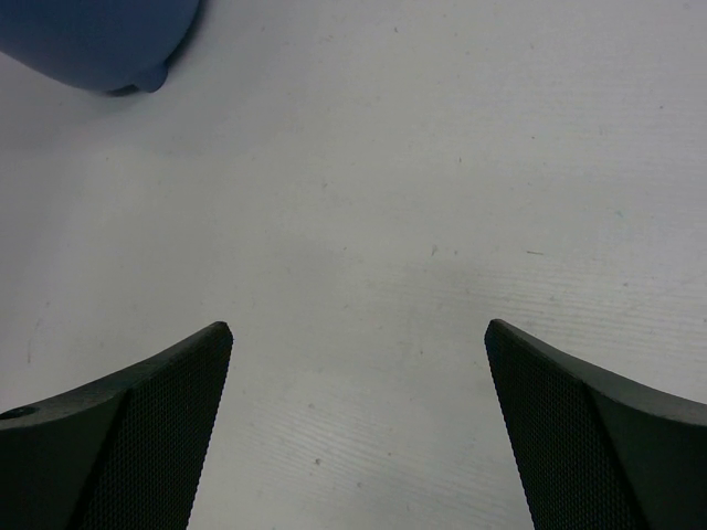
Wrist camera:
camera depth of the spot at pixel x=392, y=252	11.8 inches
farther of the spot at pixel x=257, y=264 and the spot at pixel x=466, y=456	the spot at pixel x=257, y=264
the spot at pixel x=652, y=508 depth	2.7 inches
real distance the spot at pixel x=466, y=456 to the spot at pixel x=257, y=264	7.9 inches
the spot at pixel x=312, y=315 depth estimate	12.3 inches
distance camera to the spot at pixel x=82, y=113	18.4 inches
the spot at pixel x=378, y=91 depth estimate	13.1 inches
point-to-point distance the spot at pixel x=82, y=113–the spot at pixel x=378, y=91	13.7 inches
